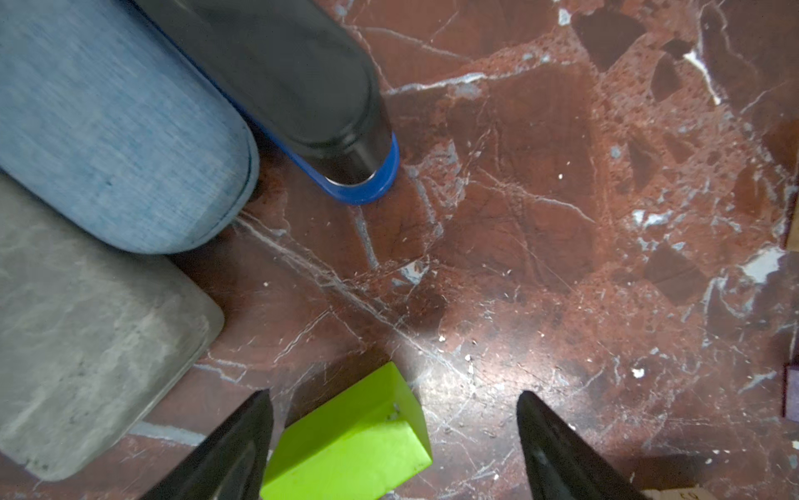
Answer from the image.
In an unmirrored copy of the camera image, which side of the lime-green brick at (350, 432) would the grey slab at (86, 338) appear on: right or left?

left

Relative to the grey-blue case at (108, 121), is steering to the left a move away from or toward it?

toward

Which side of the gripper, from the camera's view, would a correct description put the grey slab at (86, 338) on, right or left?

left

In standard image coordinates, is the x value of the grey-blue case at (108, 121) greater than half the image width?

no

